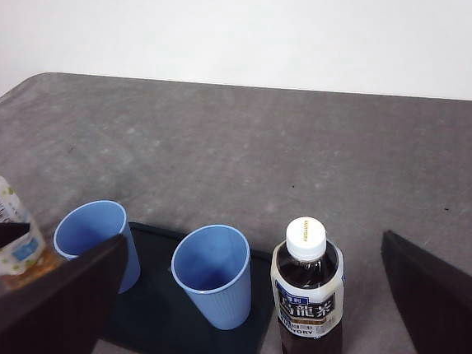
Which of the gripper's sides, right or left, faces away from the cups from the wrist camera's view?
Right.

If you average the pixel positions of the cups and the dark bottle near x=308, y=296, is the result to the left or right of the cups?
Right.

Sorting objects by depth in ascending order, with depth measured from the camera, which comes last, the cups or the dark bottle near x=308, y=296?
The cups.

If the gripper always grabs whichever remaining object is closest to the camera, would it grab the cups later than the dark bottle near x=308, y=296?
Yes.

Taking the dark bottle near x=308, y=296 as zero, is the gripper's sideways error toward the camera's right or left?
Left.

